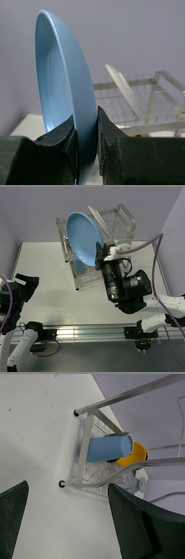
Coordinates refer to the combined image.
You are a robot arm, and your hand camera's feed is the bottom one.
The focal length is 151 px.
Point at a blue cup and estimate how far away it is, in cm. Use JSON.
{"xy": [109, 449], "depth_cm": 43.3}
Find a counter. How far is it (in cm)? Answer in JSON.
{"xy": [9, 432], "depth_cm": 37.6}
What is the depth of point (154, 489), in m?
0.997
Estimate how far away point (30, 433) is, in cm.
41.6
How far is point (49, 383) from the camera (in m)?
0.465
